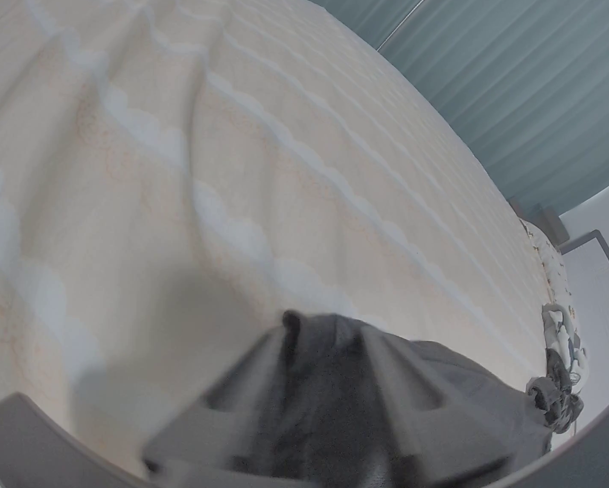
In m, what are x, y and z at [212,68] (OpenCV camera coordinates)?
(-0.070, -0.124, 0.125)

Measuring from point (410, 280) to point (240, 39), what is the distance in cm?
27.0

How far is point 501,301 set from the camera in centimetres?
24.2

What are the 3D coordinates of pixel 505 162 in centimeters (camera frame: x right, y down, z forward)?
(125.8, -48.4, 99.3)

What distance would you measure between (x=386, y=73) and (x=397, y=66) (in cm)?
72.0

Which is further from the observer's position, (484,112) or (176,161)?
(484,112)

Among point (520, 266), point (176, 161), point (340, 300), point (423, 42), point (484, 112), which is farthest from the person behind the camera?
point (484, 112)

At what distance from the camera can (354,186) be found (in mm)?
155

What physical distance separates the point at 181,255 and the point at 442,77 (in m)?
1.43

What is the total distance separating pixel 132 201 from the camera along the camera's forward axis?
7.1 cm

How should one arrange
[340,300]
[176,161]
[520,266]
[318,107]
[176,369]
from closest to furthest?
[176,369] < [176,161] < [340,300] < [318,107] < [520,266]

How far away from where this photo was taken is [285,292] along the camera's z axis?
0.10 m

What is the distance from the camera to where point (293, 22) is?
289 mm

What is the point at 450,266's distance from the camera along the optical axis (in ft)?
0.62

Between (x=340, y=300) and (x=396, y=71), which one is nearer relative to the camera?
(x=340, y=300)

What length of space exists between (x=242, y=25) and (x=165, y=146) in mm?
233

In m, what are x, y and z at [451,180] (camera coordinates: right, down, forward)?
(0.257, -0.108, 0.327)

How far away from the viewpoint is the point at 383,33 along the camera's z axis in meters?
0.82

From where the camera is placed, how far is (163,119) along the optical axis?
0.09 meters

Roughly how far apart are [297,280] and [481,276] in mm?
260

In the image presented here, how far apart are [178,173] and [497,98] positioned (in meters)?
1.51

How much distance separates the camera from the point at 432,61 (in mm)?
824

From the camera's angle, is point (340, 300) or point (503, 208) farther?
point (503, 208)
